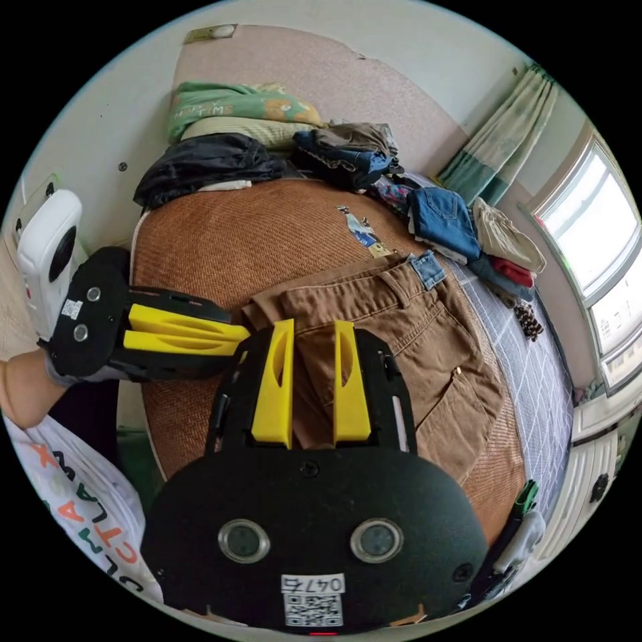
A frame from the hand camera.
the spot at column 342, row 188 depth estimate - 610mm
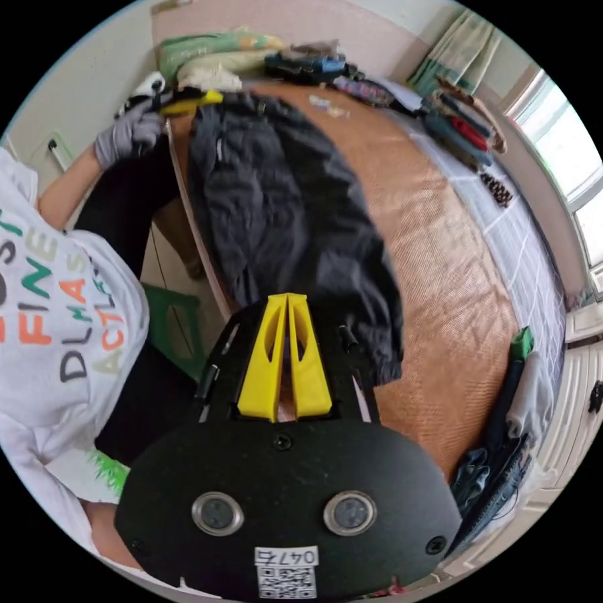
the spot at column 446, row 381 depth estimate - 367mm
